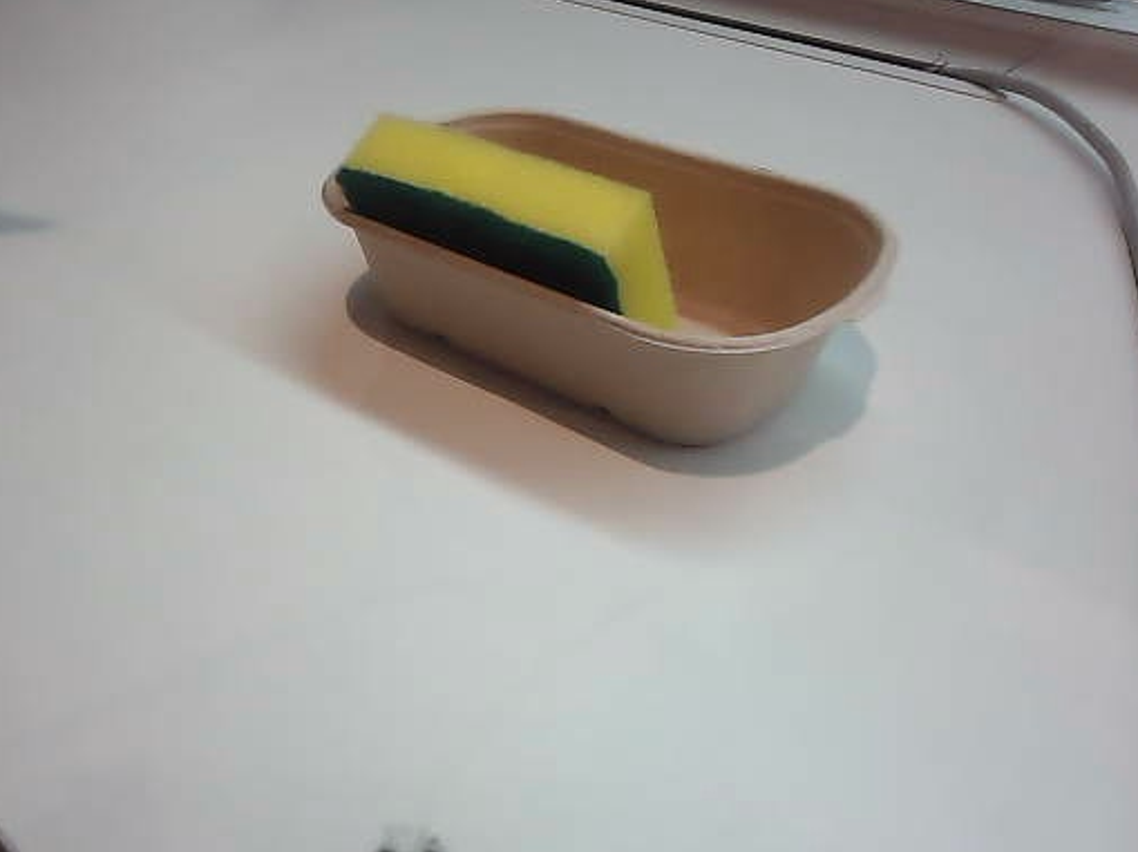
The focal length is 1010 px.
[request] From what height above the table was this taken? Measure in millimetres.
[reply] About 198 millimeters
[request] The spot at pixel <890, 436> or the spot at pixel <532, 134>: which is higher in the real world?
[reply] The spot at pixel <532, 134>
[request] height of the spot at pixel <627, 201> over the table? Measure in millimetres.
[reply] About 65 millimeters
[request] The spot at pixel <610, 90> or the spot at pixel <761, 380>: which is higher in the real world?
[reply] The spot at pixel <761, 380>
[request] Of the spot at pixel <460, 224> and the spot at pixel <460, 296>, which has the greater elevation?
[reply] The spot at pixel <460, 224>
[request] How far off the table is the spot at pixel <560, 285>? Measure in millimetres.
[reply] About 45 millimeters
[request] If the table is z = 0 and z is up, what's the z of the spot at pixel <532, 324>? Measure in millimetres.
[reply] About 28 millimeters
